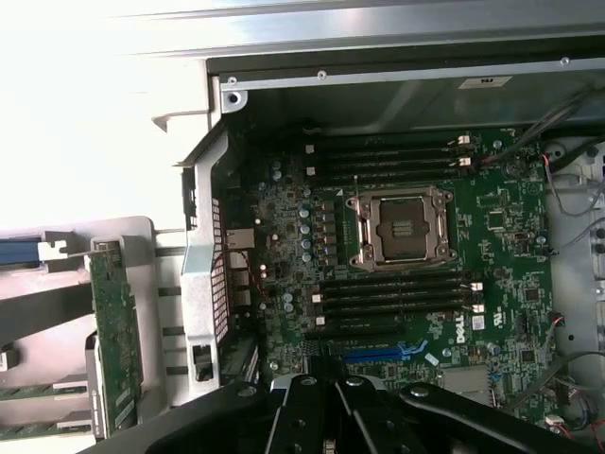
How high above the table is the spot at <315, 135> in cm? Its height is 2.1 cm.
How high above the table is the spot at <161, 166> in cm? It's 0.0 cm up.
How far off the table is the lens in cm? It's 36.8 cm up.
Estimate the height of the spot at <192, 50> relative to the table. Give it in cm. It's 17.3 cm up.
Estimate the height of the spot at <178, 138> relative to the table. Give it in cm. It's 16.2 cm up.
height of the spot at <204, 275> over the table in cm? Its height is 16.3 cm.
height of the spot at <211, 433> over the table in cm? Its height is 27.9 cm.
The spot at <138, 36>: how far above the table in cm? Its height is 17.5 cm.
